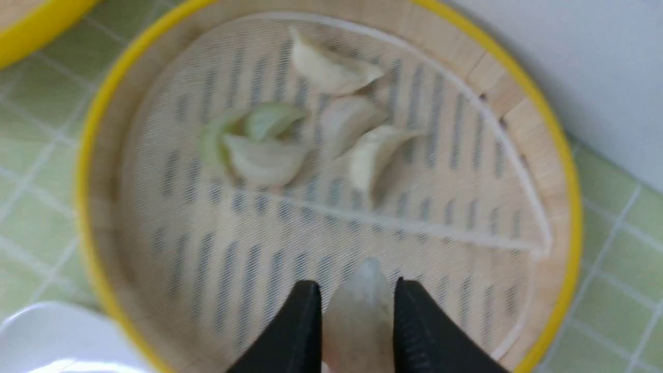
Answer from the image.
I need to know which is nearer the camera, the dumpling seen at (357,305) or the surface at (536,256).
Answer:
The dumpling seen at (357,305)
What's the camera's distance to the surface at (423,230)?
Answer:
~274 millimetres
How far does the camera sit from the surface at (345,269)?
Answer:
~270 millimetres
